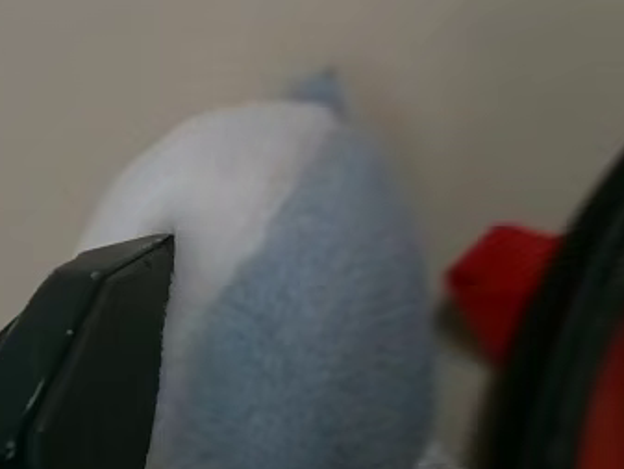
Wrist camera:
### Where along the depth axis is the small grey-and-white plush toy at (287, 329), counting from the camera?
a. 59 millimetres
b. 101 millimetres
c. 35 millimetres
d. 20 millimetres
b.

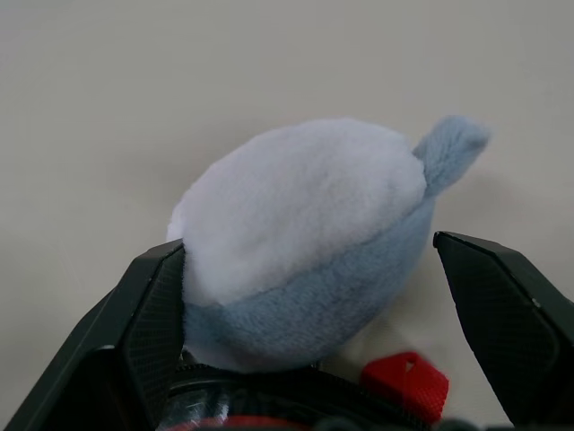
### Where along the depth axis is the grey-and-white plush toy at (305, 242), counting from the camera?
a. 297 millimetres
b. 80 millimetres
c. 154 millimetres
b.

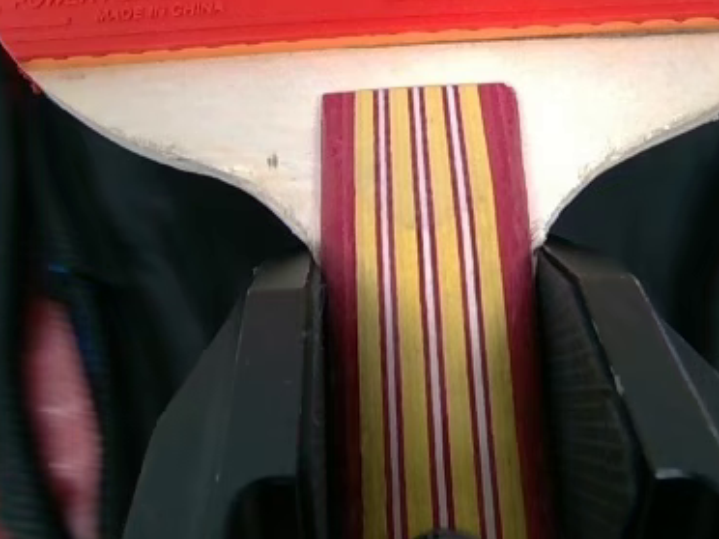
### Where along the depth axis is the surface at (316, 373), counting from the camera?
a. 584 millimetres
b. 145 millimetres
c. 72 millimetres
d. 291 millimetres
c.

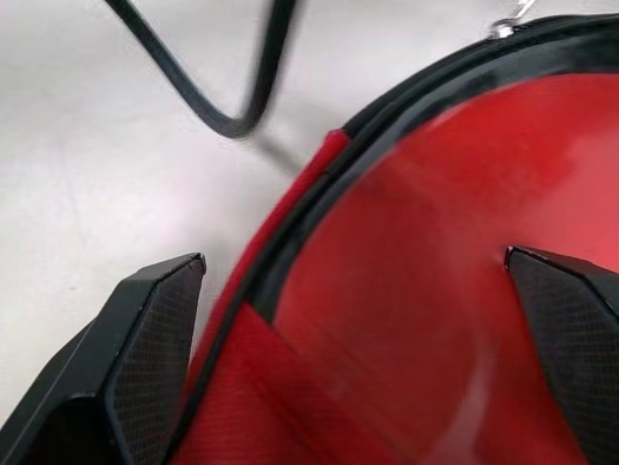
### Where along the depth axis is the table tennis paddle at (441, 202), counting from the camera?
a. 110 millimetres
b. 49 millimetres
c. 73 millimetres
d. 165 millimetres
a.

